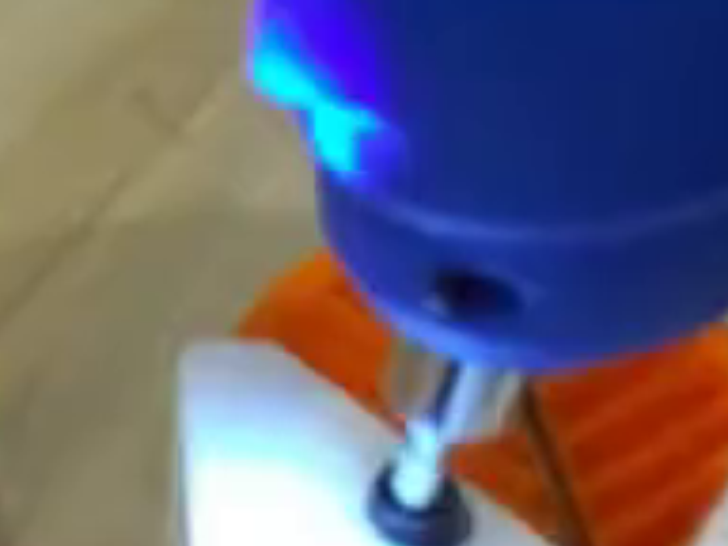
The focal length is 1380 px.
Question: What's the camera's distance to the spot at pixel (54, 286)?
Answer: 41 cm.

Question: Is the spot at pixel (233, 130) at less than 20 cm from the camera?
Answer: No.

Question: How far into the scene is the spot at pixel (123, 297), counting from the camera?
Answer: 41 cm.

